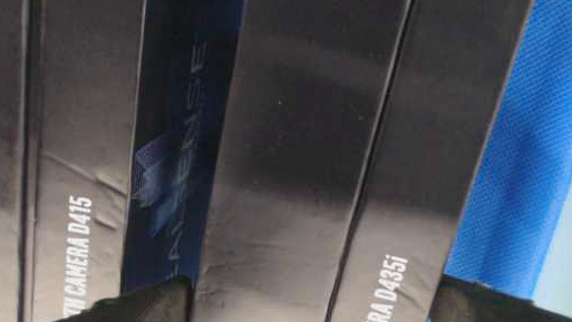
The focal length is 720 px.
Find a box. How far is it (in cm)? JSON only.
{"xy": [462, 35], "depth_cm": 12.6}
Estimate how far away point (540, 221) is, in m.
0.224
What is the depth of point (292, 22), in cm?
12.7
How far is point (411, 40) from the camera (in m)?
0.127
